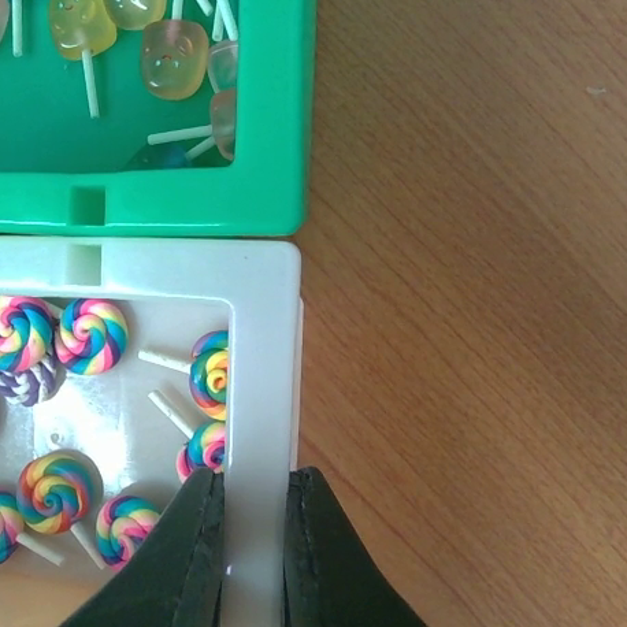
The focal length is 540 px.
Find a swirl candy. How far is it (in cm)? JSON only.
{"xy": [92, 333], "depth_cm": 16.2}
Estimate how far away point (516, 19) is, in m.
0.143
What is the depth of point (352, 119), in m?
0.154
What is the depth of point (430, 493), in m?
0.152
